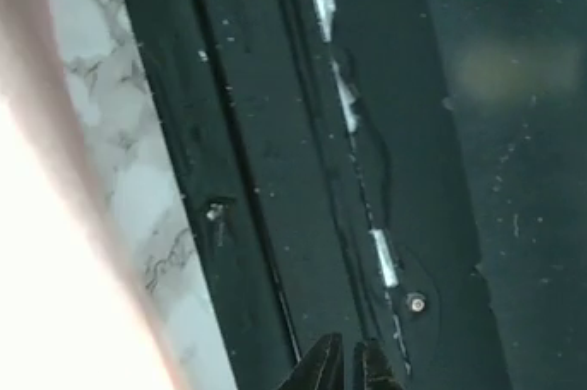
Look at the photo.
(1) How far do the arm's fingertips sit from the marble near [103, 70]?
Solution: 262 mm.
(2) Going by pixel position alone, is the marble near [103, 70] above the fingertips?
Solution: Yes.
